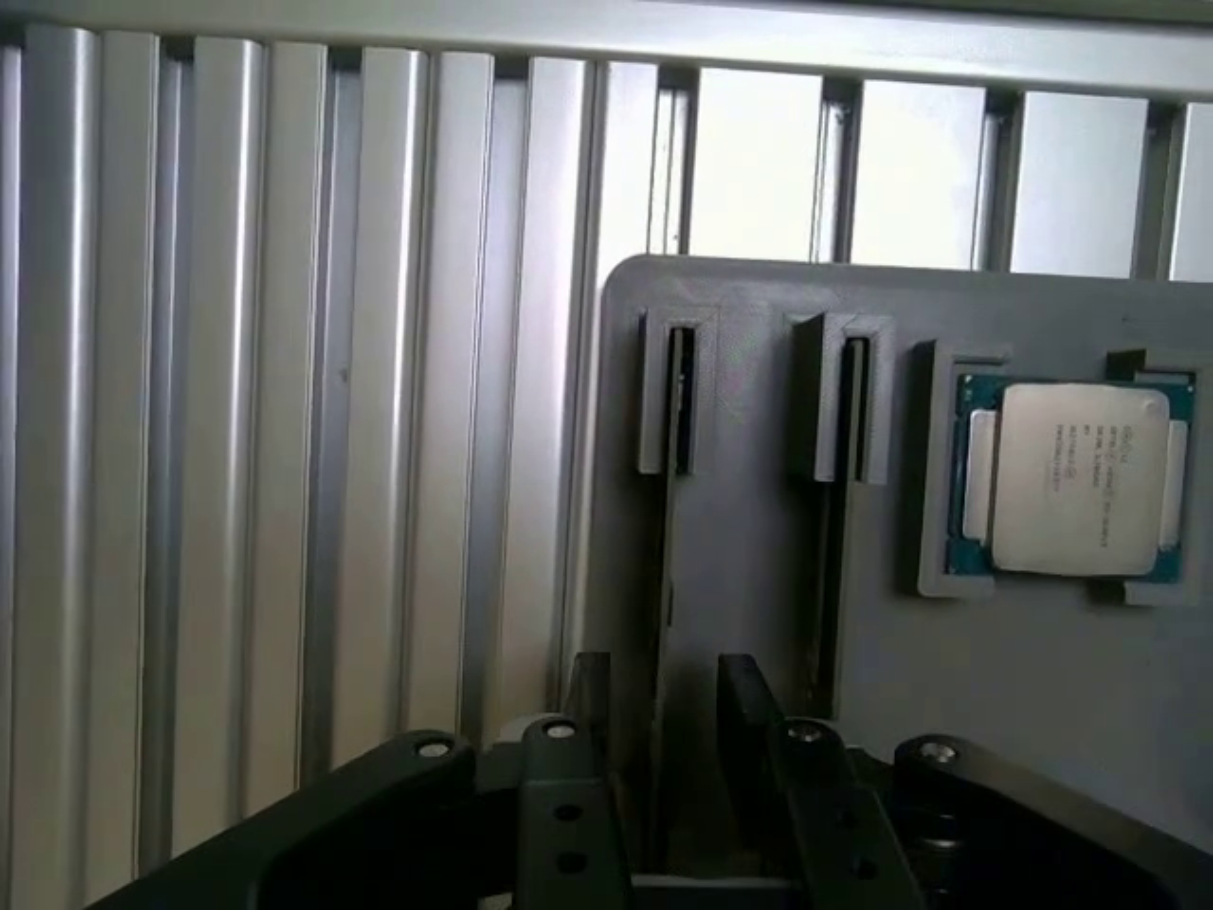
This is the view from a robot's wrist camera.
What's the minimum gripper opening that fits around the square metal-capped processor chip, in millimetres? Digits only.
39
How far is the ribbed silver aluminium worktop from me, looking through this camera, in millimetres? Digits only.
183
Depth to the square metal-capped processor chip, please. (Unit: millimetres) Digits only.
162
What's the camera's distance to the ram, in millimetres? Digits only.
170
